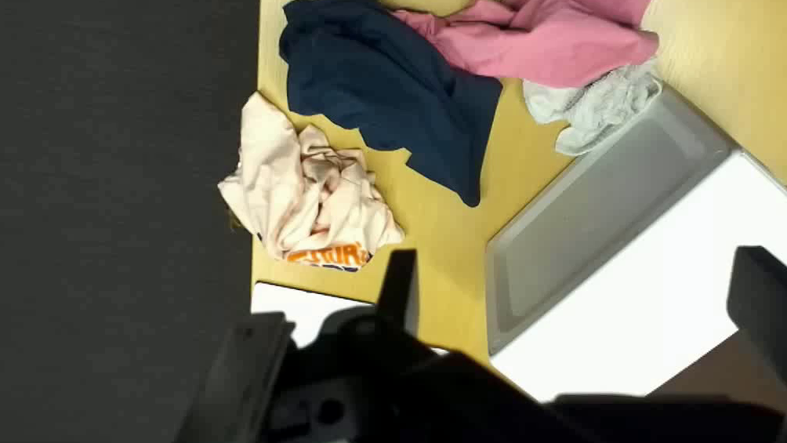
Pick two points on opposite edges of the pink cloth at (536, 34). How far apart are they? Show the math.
True size ≈ 25.4 cm
Edges: (448, 60), (648, 2)
Apparent size = sqrt((648 - 448)^2 + (60 - 2)^2) = 208 px
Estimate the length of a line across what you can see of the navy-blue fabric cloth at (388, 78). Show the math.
True size ≈ 28.4 cm
Edges: (287, 24), (489, 133)
Apparent size = sqrt((489 - 287)^2 + (133 - 24)^2) = 230 px
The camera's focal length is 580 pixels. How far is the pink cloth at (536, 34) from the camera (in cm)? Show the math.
Distance from the camera = focal length * true size / apparent size = 580 * 25.4 / 208 = 70.8 cm
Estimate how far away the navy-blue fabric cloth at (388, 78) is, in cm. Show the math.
Distance from the camera = focal length * true size / apparent size = 580 * 28.4 / 230 = 71.6 cm
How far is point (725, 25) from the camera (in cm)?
72.6
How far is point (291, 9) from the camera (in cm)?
70.6
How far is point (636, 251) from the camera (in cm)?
57.2
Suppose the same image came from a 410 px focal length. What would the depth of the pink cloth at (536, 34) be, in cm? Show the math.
Distance from the camera = focal length * true size / apparent size = 410 * 25.4 / 208 = 50.1 cm
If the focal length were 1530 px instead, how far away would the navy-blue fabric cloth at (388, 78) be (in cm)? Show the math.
Distance from the camera = focal length * true size / apparent size = 1530 * 28.4 / 230 = 188.9 cm
